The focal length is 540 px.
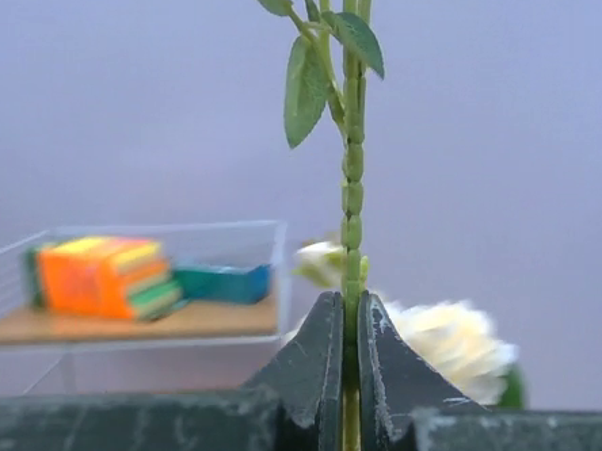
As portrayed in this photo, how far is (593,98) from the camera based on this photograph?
609mm

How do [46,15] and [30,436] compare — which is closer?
[30,436]

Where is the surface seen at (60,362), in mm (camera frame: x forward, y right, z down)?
(802, -347, 199)

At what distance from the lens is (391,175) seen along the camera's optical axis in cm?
67.6

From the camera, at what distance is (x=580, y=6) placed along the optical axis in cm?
59.4

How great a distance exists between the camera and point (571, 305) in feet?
2.173

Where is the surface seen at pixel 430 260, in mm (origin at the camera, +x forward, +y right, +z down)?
(689, 171, 46)

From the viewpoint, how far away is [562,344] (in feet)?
2.215

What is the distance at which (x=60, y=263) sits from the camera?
0.576m

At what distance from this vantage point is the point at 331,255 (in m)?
0.290

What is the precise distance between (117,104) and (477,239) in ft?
1.619

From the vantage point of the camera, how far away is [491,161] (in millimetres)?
650

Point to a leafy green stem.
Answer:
(353, 178)

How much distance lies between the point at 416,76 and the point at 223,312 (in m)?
0.362

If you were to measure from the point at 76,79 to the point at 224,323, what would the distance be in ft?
1.281

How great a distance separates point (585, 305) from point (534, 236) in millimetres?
116

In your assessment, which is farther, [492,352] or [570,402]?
[492,352]

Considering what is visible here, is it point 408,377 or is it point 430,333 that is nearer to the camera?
point 408,377
